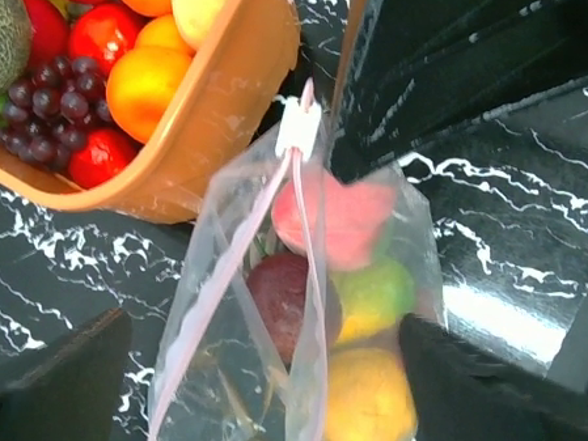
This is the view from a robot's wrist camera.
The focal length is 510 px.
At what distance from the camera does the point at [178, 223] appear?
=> 19.2 inches
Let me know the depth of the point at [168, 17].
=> 16.4 inches
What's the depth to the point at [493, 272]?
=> 16.3 inches
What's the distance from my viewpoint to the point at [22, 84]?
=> 15.9 inches
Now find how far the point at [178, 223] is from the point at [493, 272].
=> 11.1 inches
